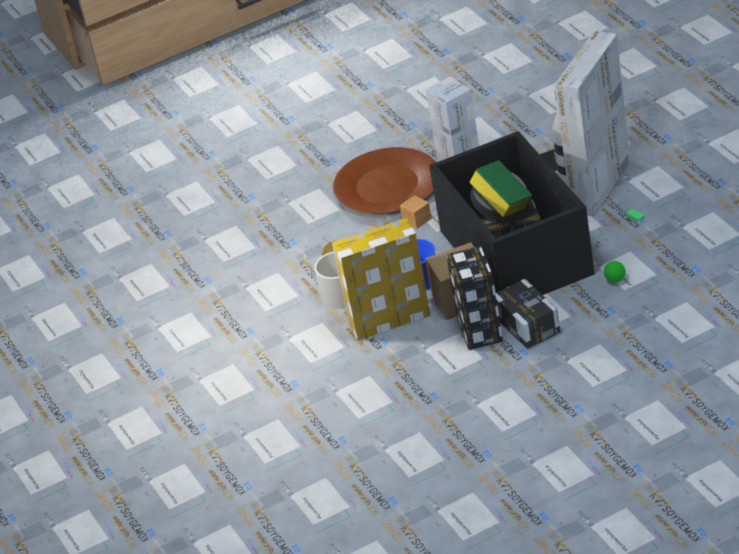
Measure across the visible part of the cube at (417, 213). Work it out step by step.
Physical span ≈ 5.8 cm
Endpoints: (408, 200), (424, 223)
Apparent span = √((424 − 408)² + (223 − 200)²) = 28 px
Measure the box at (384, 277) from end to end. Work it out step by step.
Physical span ≈ 16.2 cm
Endpoints: (341, 287), (422, 270)
Apparent span = √((422 − 341)² + (287 − 270)²) = 83 px
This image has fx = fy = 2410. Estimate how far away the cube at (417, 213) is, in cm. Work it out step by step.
Distance = focal length × physical span / apparent span = 2410 × 5.8 / 28 = 499.2 cm
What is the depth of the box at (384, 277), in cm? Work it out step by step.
Distance = focal length × physical span / apparent span = 2410 × 16.2 / 83 = 470.4 cm
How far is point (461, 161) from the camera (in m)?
4.83
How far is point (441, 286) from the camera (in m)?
4.65
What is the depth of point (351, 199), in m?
5.04
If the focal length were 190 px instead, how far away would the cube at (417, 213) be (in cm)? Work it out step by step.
Distance = focal length × physical span / apparent span = 190 × 5.8 / 28 = 39.4 cm
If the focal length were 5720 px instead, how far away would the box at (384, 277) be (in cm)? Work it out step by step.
Distance = focal length × physical span / apparent span = 5720 × 16.2 / 83 = 1116.4 cm
